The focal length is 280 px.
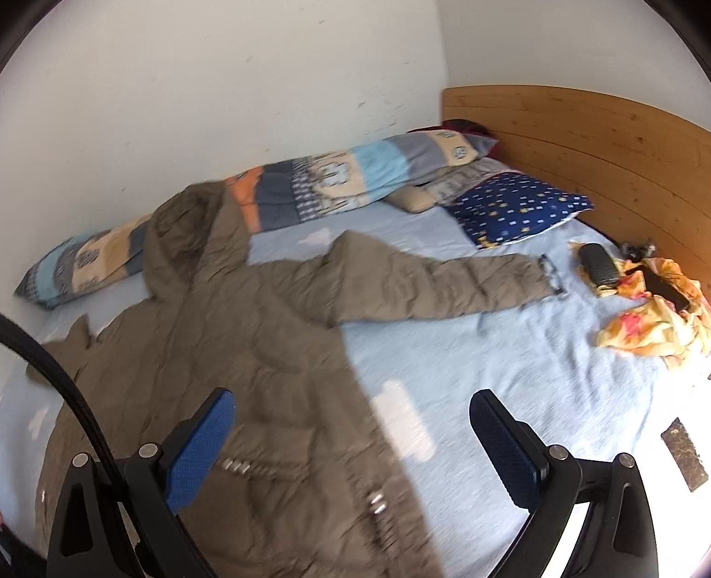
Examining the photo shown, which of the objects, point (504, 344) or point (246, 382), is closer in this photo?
point (246, 382)

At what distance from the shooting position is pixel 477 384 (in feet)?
0.987

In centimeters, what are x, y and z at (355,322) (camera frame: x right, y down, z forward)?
(0.1, 4.8, 41.8)

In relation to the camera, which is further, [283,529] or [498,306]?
[498,306]

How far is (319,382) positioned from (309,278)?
20.7cm

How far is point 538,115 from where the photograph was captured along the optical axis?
62.2 centimetres

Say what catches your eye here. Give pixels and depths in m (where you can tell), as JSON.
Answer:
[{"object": "wooden headboard", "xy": [588, 137]}, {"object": "brown quilted hooded jacket", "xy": [247, 359], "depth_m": 0.330}, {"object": "navy starred pillow", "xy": [518, 206], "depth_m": 0.554}, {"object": "yellow cloth", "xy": [657, 308]}, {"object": "dark case", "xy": [597, 262]}, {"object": "long patchwork pillow", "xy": [338, 184], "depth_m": 0.734}]

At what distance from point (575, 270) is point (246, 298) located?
62.3 cm

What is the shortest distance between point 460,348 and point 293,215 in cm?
59.8

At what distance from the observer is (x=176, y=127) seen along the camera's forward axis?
886mm

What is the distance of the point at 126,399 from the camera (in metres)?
0.280

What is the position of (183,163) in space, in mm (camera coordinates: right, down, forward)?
(-734, -558, 982)

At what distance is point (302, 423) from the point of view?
0.241m

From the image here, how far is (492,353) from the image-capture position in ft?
1.100

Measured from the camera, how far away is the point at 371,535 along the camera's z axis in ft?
0.515

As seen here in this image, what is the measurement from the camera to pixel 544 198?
54.0cm

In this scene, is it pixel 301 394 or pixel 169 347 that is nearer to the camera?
pixel 301 394

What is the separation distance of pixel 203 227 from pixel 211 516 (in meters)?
0.620
